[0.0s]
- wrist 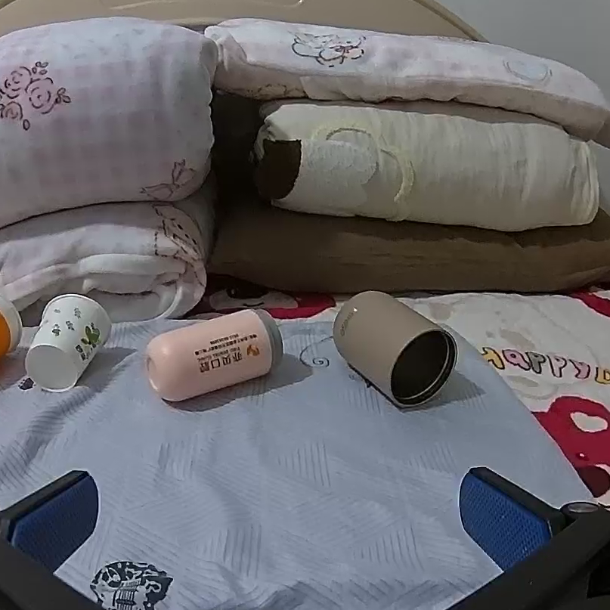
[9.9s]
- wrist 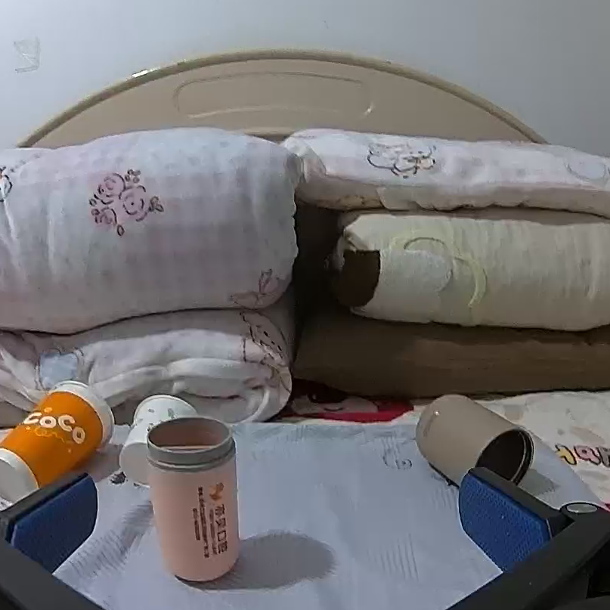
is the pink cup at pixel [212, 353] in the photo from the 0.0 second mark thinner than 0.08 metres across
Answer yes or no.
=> Yes
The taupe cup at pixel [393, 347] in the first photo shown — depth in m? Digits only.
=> 0.479
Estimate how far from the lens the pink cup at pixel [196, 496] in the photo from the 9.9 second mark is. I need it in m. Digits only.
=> 0.385
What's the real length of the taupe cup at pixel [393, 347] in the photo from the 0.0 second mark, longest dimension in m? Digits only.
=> 0.123
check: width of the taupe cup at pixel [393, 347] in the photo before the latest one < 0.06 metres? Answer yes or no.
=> No
